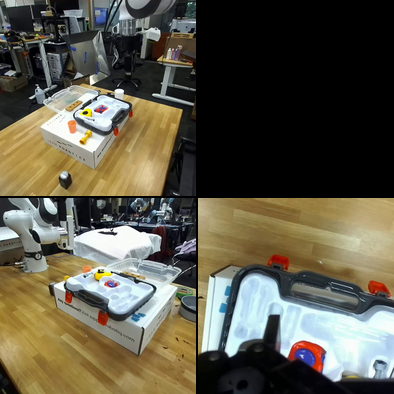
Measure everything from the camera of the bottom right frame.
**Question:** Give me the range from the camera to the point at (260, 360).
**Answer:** 4.2 inches

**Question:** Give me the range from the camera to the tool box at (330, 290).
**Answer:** 15.1 inches

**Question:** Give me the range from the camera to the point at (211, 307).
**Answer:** 16.9 inches

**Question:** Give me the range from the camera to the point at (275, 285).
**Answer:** 14.7 inches

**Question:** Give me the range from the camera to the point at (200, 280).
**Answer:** 21.2 inches

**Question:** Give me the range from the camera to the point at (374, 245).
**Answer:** 19.8 inches

